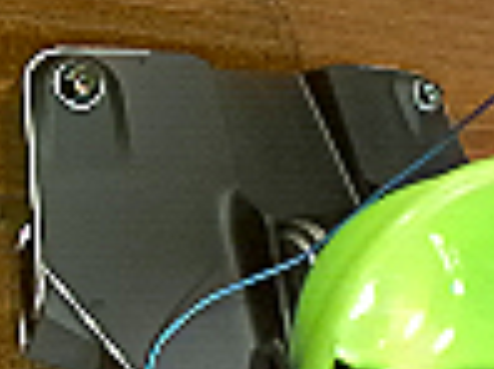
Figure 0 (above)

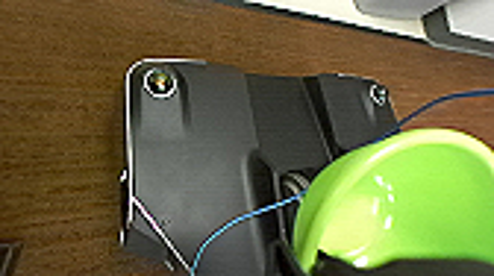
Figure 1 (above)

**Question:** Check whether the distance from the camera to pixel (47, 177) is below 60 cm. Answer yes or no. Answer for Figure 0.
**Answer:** yes

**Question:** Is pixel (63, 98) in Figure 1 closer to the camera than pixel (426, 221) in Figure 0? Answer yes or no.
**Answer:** no

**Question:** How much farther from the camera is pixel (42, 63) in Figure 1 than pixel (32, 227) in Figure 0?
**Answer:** 20.2 cm

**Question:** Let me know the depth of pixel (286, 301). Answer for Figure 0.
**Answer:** 46.2 cm

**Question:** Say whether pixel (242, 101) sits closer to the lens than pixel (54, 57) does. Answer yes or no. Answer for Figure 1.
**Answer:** yes

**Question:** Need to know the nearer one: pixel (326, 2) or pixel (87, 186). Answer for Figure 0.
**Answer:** pixel (87, 186)

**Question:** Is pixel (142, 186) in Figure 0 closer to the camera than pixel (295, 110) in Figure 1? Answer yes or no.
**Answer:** yes

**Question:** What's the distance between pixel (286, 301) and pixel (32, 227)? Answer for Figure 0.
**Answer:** 26.0 cm

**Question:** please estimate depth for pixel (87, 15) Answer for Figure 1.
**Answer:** 68.3 cm

